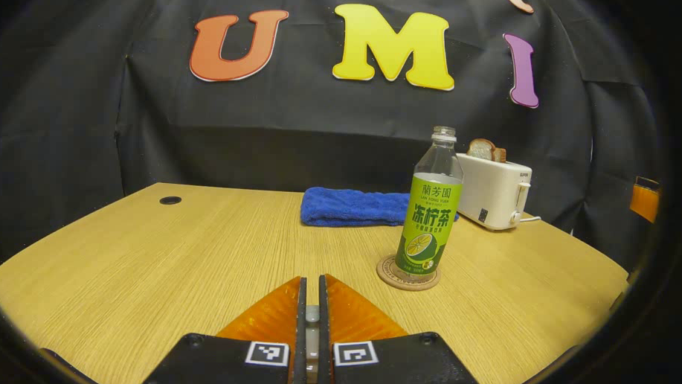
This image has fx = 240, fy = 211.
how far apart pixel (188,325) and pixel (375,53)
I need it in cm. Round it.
Around 71 centimetres.
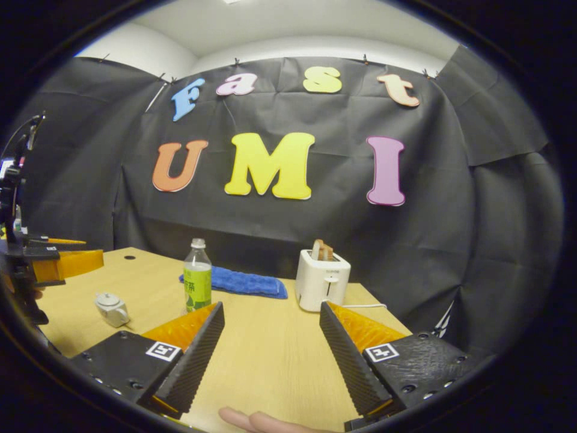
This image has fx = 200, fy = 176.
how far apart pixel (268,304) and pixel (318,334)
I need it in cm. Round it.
Around 20 centimetres.
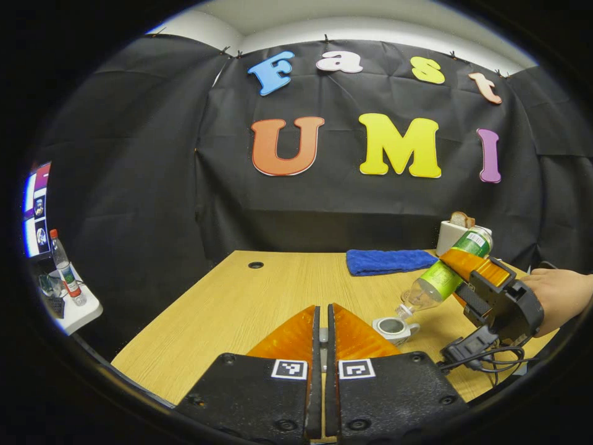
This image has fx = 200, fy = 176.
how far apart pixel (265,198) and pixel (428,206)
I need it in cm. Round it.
Around 64 centimetres.
